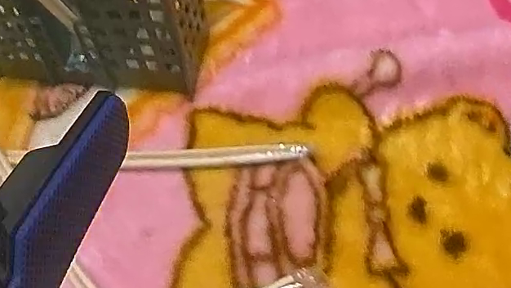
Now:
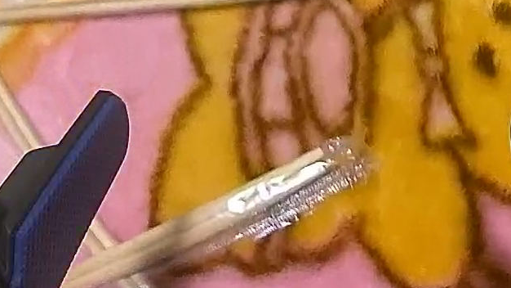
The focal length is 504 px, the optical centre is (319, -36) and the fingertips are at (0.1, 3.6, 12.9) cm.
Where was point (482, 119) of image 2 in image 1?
[413, 253]
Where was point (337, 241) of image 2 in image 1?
out of view
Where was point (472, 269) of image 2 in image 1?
out of view
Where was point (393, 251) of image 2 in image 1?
out of view
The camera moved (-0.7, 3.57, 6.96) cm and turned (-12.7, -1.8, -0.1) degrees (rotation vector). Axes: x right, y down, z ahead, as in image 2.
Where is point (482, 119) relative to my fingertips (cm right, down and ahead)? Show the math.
Match in image 1: (413, 253)
Lens distortion: large, but it has little effect on this depth
Without the rotation = (413, 253) rotated by (12.7, 1.8, 0.1) degrees = (420, 121)
Parallax in x = 420 - 482 = -62 px
Pixels from centre = 420 - 319 = 101 px
Depth = (focal length · move right - pixels from centre · move ahead) / parallax = (504 · (-0.7) - 101 · 6.96) / (-62) = (-352.8 - 702.96) / (-62) = -1055.76 / (-62) = 17.0 cm
Right of the camera ≈ 6.0 cm
Down from the camera ≈ 5.6 cm
From the fingertips = (right, down, depth) - fingertips = (6.0, 5.6, 17.0) - (0.1, 3.6, 12.9) = (5.9, 2.0, 4.1) cm
If I closed now, would that point be between the fingertips? no
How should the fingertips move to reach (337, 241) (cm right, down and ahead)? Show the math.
Match in image 1: out of view, so can't triangulate
Depth ≈ 15.2 cm
Right of the camera ≈ 0.6 cm
Down from the camera ≈ 9.4 cm
From the fingertips = (right, down, depth) - fingertips = (0.6, 9.4, 15.2) - (0.1, 3.6, 12.9) = (0.5, 5.8, 2.3) cm
If I closed now, would that point be between the fingertips? no
